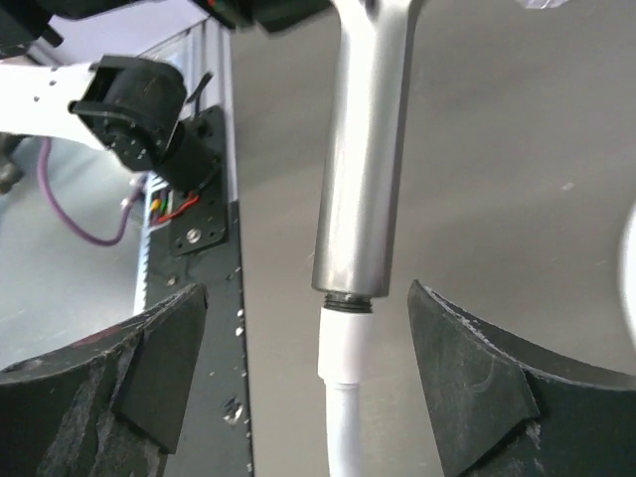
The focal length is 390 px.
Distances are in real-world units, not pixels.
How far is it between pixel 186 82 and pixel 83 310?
0.34 meters

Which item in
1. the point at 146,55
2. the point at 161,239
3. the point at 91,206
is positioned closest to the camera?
the point at 161,239

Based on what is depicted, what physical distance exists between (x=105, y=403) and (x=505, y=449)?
0.08 metres

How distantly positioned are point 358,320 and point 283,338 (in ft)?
0.64

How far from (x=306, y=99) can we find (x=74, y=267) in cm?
35.4

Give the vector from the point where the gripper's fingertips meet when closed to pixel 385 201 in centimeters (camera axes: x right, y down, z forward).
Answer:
(3.0, -3.6, 0.6)

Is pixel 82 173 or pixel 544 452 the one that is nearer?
pixel 544 452

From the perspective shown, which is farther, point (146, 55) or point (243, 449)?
point (146, 55)

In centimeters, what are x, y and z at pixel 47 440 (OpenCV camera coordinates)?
(-4.4, 3.2, 6.2)

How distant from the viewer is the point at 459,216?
31.6cm

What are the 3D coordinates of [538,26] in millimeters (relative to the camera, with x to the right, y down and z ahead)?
(206, -202, 360)

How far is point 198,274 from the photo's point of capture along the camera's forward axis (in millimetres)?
396

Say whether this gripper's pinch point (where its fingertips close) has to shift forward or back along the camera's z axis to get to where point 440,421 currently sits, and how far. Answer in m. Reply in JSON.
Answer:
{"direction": "back", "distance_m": 0.036}

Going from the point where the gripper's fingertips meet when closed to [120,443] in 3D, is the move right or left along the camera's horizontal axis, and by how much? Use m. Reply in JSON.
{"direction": "left", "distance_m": 0.040}

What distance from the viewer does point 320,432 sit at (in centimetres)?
29.0

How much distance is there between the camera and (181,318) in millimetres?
122

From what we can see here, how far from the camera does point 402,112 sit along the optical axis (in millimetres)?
162

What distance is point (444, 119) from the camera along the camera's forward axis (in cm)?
35.9

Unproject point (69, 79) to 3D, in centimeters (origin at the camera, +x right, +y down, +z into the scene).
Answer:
(-21.5, -14.1, 33.3)

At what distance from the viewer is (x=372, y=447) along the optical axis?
27.2 cm

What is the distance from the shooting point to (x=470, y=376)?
91 millimetres

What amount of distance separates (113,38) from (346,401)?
0.70 m

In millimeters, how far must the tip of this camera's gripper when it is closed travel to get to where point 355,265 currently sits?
21

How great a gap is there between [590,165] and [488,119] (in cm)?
9.0

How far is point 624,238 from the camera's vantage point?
262 mm

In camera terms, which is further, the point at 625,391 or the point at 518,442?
the point at 518,442

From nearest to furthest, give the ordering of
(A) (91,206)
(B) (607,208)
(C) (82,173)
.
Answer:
(B) (607,208)
(A) (91,206)
(C) (82,173)
